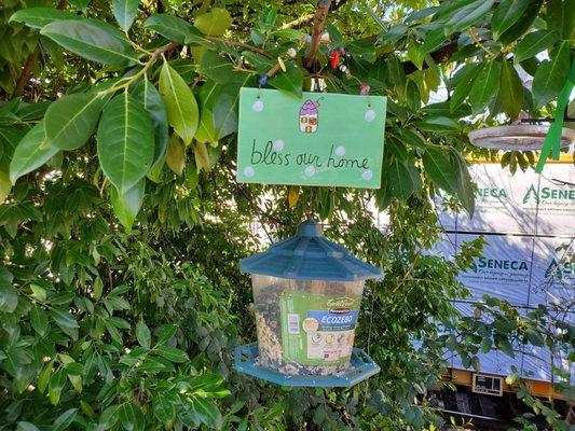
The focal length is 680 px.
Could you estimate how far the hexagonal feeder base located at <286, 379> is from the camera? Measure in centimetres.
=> 112.1
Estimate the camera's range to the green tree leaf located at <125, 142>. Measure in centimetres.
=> 73.0
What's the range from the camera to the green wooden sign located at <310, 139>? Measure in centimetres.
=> 85.8
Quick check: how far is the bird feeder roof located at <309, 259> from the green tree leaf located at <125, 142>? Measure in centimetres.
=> 45.7
